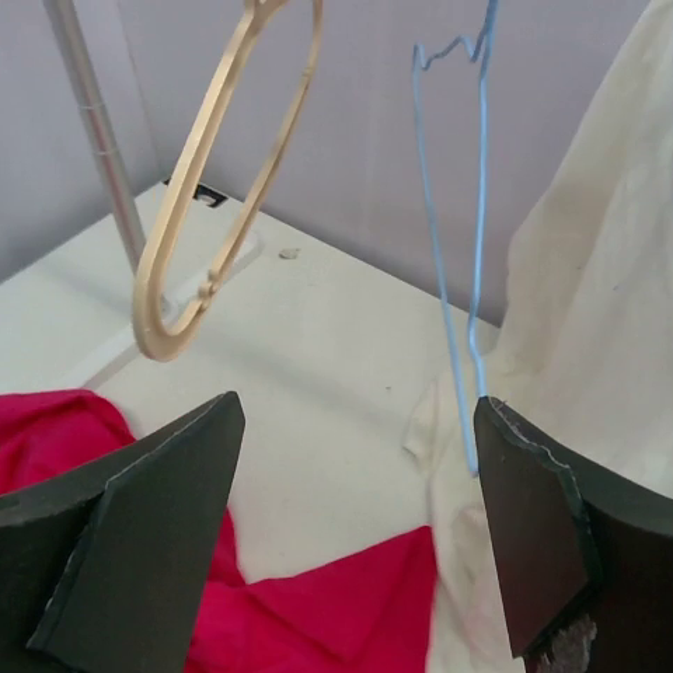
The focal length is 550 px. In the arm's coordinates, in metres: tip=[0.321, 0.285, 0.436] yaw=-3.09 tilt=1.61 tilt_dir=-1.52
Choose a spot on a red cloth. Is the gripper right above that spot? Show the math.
Red cloth: at (354, 616)
Spot straight below the gripper: below the image
Offset right in the image ≈ 0.009 m
Offset up in the image ≈ 0.051 m
Image right, in the arm's axes = (cos(yaw), sin(yaw)) = (cos(-3.09), sin(-3.09)) = (-0.999, -0.052)
Image up, in the arm's axes = (-sin(yaw), cos(yaw)) = (0.052, -0.999)
Move = offset right × image right + offset up × image up = 0.009 × (-0.999, -0.052) + 0.051 × (0.052, -0.999) = (-0.006, -0.051) m
New position = tip + move = (0.321, 0.285) + (-0.006, -0.051) = (0.315, 0.234) m
Distance to move = √((-0.006)² + (-0.051)²) = 0.051 m
Lined up (within 0.02 m)? 0.051 ≥ 0.02, so no
